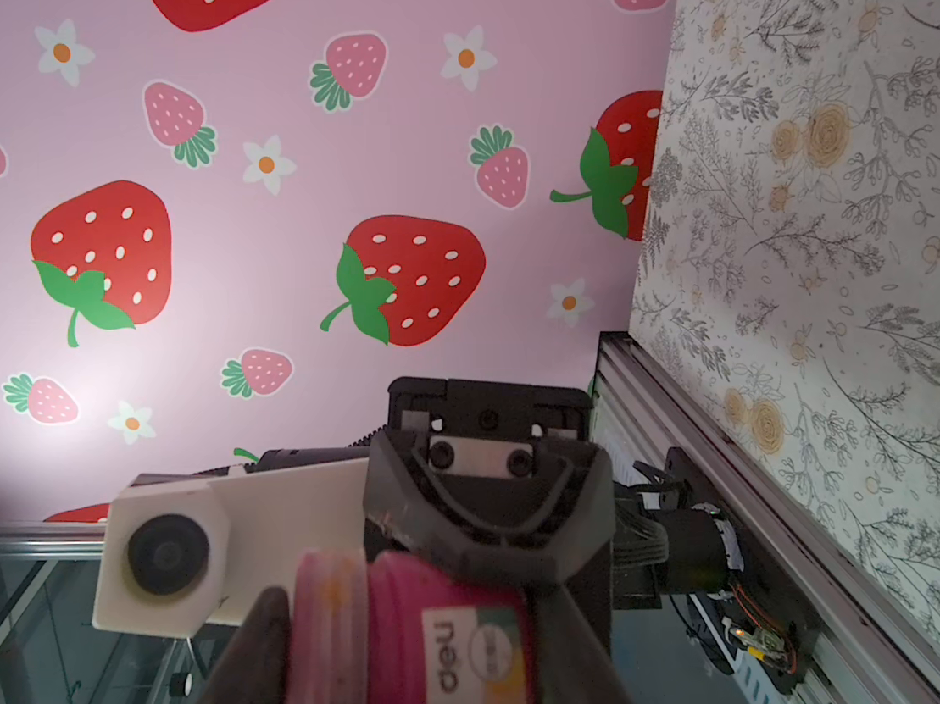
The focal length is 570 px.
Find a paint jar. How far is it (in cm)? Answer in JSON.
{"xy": [410, 698], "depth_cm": 7.8}
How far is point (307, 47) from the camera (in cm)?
62.9
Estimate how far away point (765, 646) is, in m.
0.397
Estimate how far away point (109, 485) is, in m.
0.812
